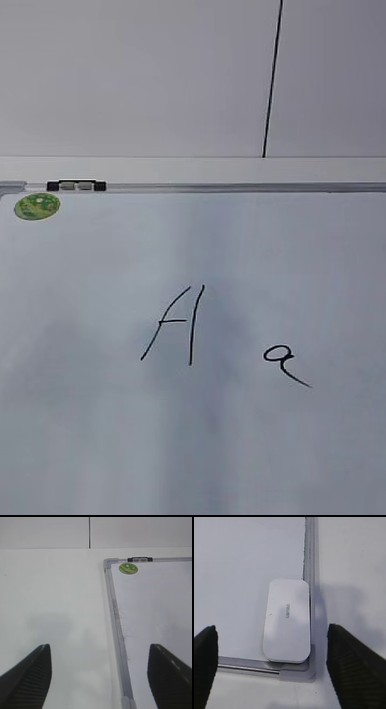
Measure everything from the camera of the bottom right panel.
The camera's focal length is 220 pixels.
> How far are the gripper fingertips from the eraser @ (287, 621)? Measure in centimeters. Tell me briefly.
18cm from the fingertips.
